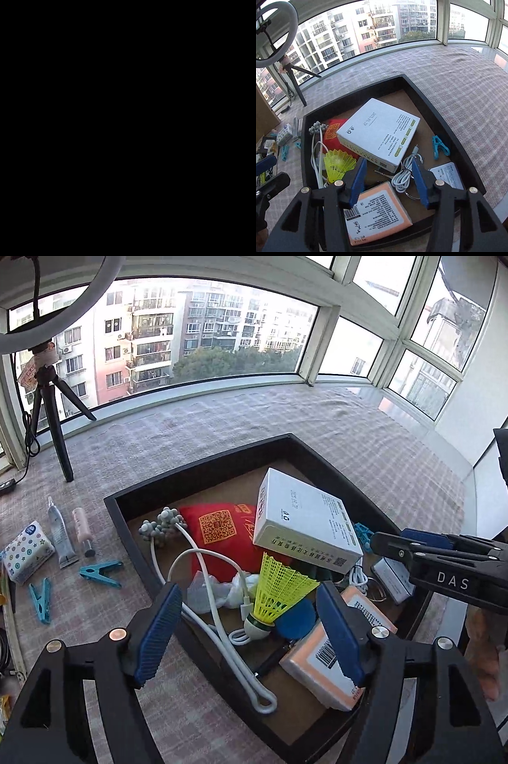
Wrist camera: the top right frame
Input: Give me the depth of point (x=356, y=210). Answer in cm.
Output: 15.1cm
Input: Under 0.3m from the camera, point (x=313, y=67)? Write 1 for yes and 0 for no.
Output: 0
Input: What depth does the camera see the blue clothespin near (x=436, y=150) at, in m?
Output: 0.213m
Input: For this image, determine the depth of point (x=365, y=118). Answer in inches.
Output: 8.8in
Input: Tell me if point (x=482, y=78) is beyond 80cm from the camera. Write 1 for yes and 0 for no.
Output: 0
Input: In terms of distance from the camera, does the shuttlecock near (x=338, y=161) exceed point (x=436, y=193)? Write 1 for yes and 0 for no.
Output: 1
